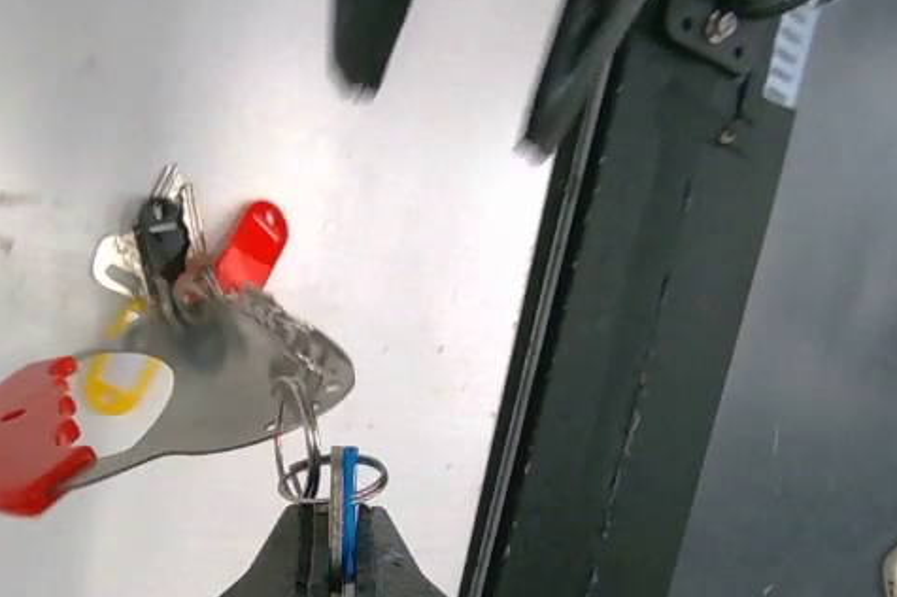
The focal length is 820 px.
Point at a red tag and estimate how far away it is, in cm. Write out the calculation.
Location: (257, 244)
Edges: (232, 292), (276, 206)
Span in pixels = √((276 − 232)² + (292 − 206)²) = 97 px
Actual span ≈ 4.0 cm
Distance = focal length × actual span ÷ span in pixels = 820 × 4.0 ÷ 97 = 33.8 cm
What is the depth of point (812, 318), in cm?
50.7
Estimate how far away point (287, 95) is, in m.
0.332
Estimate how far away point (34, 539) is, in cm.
32.2
